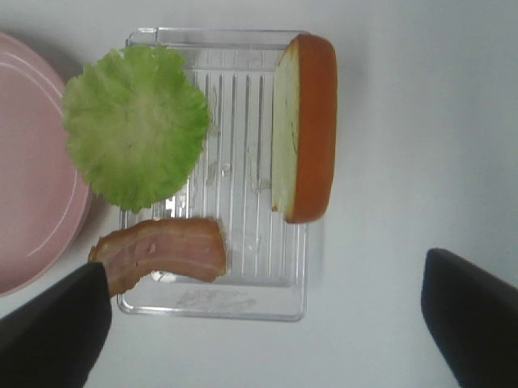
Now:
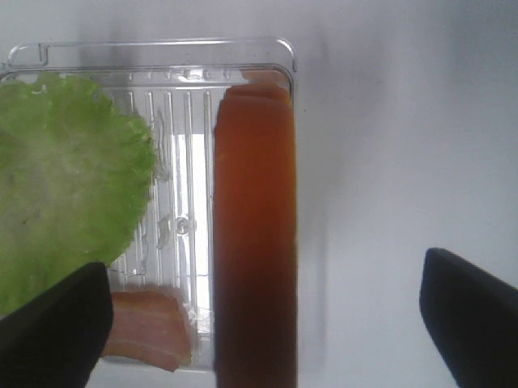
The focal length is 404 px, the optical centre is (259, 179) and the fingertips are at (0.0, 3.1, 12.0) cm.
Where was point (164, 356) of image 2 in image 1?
[205, 269]
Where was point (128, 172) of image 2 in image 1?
[189, 128]
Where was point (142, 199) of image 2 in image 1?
[197, 150]
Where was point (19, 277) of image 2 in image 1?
[124, 183]
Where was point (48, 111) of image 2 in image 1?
[154, 72]
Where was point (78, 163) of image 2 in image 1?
[162, 115]
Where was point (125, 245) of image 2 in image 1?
[182, 183]
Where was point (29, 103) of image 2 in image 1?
[147, 63]
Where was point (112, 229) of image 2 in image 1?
[175, 169]
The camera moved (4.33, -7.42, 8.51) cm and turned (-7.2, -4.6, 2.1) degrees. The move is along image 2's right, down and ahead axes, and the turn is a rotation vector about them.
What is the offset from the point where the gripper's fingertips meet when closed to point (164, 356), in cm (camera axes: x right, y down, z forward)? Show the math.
Same point in image 1: (205, 269)
Lens distortion: small
With the camera's turn undone = (205, 269) rotated by (7.2, 4.6, -2.1) degrees = (241, 218)
Disparity in y = 218 - 356 = -138 px
Pixels from centre = 218 - 179 = 39 px
Depth = (focal length * move down - pixels from centre * move ahead) / disparity = (404 * (-7.42) - 39 * 8.51) / (-138) = (-2997.68 - 331.89) / (-138) = -3329.57 / (-138) = 24.1 cm
Right of the camera ~ -5.6 cm
Down from the camera ~ 10.4 cm
From the fingertips = (right, down, depth) - fingertips = (-5.6, 10.4, 24.1) - (0.0, 3.1, 12.0) = (-5.6, 7.3, 12.1) cm
Would closing now pinch that exact spot? no
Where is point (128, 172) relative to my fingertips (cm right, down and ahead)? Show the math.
Same point in image 1: (189, 128)
Lens distortion: small
With the camera's turn undone = (189, 128) rotated by (7.2, 4.6, -2.1) degrees = (218, 78)
Disparity in y = 78 - 172 = -94 px
Pixels from centre = 78 - 179 = -101 px
Depth = (focal length * move down - pixels from centre * move ahead) / disparity = (404 * (-7.42) - (-101) * 8.51) / (-94) = (-2997.68 - (-859.51)) / (-94) = -2138.17 / (-94) = 22.7 cm
Right of the camera = (x - centre x) * depth / focal length = (128 - 259) * 22.7 / 404 = -7.4 cm
Down from the camera = (y - centre y) * depth / focal length = (172 - 179) * 22.7 / 404 = -0.4 cm
From the fingertips = (right, down, depth) - fingertips = (-7.4, -0.4, 22.7) - (0.0, 3.1, 12.0) = (-7.4, -3.5, 10.7) cm
Would closing now pinch that exact spot? no
